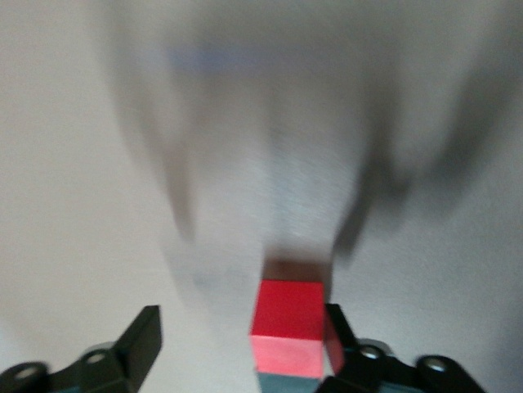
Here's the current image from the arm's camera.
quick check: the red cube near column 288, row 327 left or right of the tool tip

right

